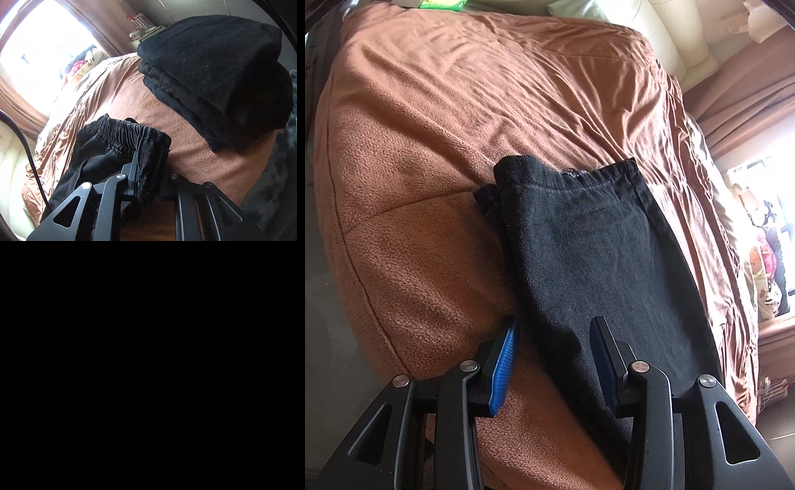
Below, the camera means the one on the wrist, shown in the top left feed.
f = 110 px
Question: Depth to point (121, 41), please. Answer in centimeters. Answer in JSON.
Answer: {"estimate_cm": 125.7}

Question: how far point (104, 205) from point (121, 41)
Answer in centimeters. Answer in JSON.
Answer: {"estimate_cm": 174.4}

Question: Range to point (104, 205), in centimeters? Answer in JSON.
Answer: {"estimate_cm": 4.7}

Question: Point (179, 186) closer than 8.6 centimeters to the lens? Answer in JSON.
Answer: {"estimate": true}

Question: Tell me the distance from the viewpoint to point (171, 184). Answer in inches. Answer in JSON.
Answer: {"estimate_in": 2.7}

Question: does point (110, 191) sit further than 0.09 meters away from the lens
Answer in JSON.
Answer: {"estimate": false}

